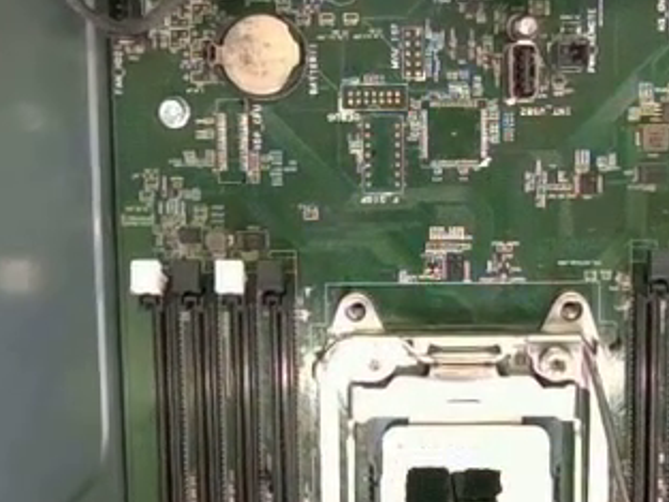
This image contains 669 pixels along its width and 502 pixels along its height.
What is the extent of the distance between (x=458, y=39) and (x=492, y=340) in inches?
3.04

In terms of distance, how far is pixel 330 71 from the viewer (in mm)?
215

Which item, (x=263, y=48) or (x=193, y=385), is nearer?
(x=263, y=48)

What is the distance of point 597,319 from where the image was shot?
218 mm

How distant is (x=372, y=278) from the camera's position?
0.730 feet

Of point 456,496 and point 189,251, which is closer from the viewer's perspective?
point 456,496

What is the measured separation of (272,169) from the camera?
8.69 inches

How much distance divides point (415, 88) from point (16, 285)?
104 mm

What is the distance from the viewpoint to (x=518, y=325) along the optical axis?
220 millimetres

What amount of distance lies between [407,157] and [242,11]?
56 mm

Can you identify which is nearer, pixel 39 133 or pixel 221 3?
pixel 39 133

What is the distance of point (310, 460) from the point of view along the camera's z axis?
23.1 centimetres

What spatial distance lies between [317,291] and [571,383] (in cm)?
6.9

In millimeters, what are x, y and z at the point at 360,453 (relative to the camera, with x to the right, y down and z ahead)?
(7, 53, 227)

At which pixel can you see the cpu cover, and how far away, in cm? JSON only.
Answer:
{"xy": [462, 379], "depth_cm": 21.7}

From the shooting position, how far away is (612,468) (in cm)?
22.2

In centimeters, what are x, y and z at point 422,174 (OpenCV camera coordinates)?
(2.3, -2.0, 21.7)

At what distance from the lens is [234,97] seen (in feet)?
0.718
